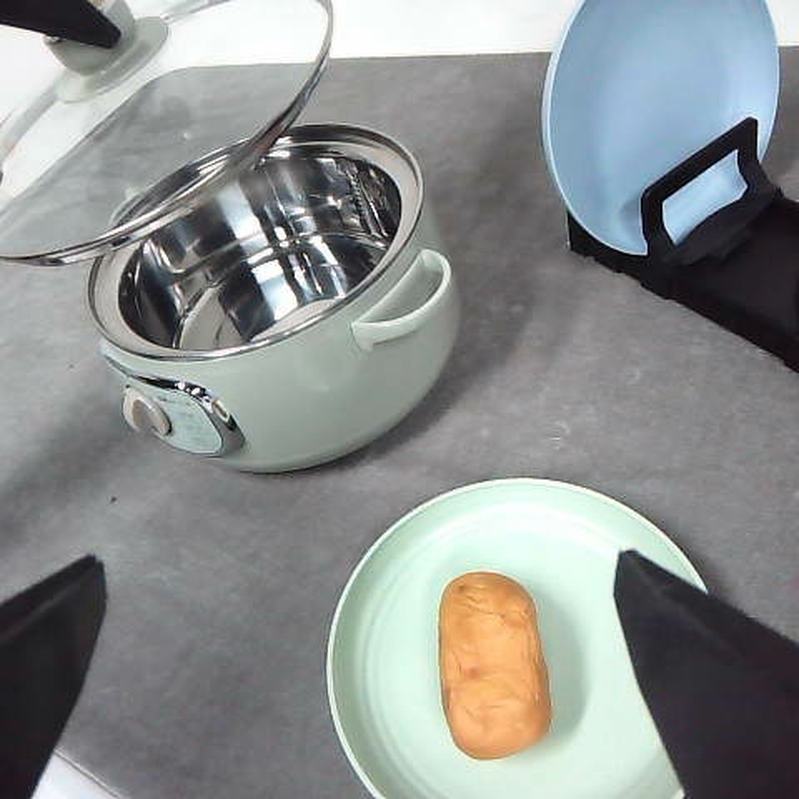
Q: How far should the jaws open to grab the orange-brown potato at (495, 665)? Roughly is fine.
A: about 5 cm
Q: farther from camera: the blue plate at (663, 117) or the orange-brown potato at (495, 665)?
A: the blue plate
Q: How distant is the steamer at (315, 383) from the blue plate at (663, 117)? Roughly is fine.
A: about 32 cm
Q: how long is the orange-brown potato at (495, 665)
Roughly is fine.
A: about 9 cm
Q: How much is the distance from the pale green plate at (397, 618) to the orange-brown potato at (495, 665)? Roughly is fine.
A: about 9 cm
